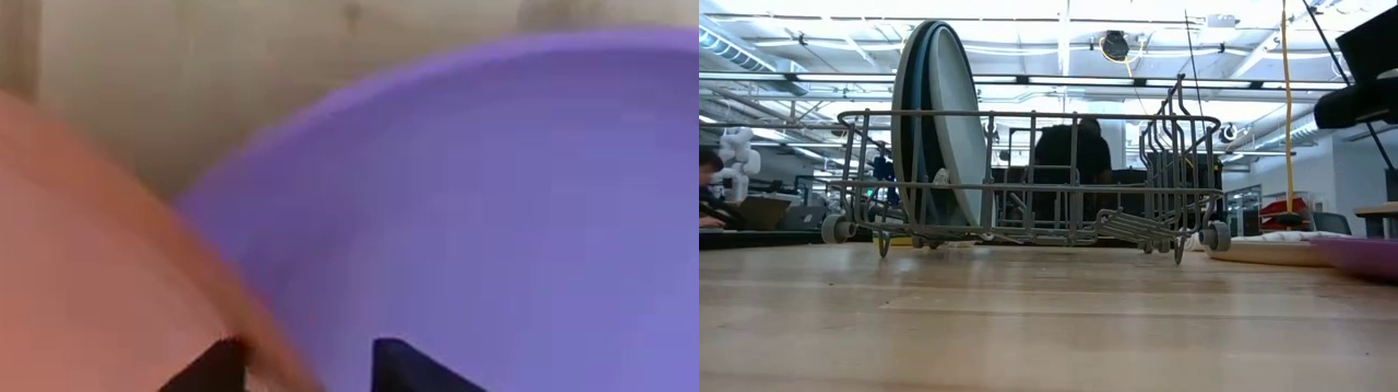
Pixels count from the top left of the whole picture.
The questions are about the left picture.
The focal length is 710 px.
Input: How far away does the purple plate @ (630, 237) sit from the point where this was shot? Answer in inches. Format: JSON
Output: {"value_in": 5.6}
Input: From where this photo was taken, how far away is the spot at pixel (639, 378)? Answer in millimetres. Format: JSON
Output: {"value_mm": 154}
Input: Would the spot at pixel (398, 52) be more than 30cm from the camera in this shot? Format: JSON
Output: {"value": false}
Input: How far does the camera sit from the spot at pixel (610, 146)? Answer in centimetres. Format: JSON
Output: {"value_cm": 13.3}
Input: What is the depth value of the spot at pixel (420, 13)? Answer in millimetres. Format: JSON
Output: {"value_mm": 140}
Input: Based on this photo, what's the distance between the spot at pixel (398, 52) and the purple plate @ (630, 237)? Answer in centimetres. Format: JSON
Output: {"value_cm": 5.6}
